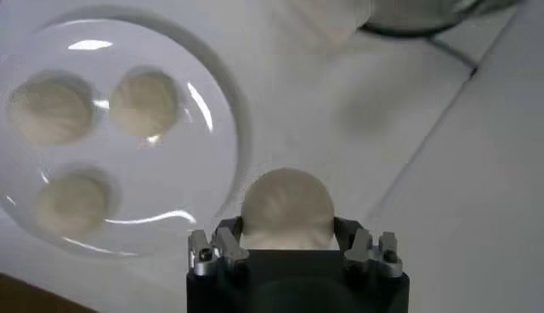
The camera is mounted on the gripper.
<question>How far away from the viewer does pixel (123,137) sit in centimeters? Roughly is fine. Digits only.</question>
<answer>39</answer>
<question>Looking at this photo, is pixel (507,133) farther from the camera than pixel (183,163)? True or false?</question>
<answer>true</answer>
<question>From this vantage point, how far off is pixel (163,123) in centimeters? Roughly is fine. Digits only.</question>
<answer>39</answer>
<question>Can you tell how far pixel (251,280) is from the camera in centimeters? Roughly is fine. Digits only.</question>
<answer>14</answer>
